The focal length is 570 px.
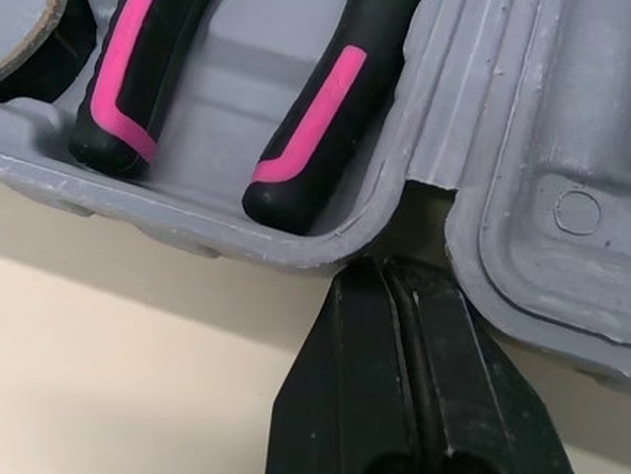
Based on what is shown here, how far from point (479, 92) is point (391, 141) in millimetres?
16

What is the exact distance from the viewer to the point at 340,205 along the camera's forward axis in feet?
0.315

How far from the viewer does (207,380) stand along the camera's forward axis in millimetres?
103

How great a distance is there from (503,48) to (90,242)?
0.085 m

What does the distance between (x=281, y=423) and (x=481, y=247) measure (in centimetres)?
3.6

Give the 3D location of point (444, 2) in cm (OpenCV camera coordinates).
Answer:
(2.2, -4.0, 9.5)

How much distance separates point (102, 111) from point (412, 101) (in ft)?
0.167

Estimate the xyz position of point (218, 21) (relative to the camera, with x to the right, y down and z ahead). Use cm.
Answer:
(-1.9, -4.4, 11.4)

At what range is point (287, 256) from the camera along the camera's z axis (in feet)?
0.271

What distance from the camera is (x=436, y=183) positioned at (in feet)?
0.275

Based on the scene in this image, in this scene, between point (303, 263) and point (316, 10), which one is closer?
point (303, 263)

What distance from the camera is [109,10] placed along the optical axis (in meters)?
0.114

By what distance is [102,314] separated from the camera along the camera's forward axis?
0.110 metres

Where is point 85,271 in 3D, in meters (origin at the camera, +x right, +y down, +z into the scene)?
(-0.045, 0.007, 0.113)

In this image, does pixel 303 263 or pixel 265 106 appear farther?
pixel 265 106

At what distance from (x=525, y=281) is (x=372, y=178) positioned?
0.027 metres

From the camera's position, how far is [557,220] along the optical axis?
3.77 inches

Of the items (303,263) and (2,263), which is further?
(2,263)

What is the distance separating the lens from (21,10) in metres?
0.117

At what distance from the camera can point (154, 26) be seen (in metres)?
0.101
